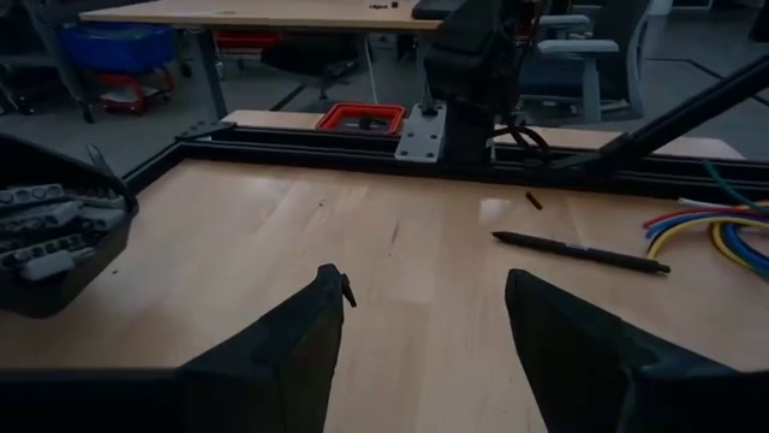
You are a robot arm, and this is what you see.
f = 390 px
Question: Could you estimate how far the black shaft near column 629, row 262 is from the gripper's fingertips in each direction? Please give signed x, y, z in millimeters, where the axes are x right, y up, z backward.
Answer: (196, -18, -218)

